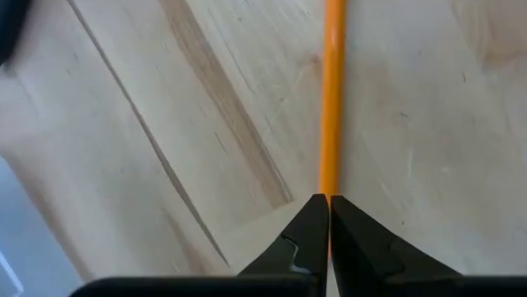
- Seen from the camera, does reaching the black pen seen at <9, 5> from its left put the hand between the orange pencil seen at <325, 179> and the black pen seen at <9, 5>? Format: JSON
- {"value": "no"}
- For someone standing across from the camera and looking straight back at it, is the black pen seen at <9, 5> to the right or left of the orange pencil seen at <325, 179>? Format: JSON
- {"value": "right"}
